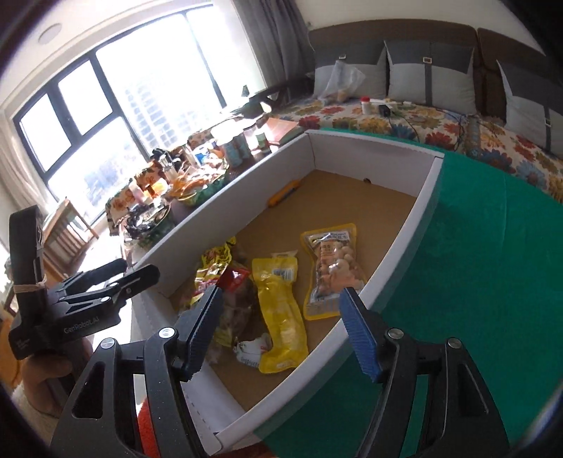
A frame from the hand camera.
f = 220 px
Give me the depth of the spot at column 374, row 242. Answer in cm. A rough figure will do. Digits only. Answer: 33
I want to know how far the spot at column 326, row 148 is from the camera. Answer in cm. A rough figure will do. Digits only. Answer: 49
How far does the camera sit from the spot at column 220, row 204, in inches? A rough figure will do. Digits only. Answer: 16
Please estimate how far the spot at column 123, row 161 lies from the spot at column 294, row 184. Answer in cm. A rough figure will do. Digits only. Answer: 255
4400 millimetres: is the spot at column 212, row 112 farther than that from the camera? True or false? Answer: false
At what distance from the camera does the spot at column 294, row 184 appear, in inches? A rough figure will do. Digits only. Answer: 20
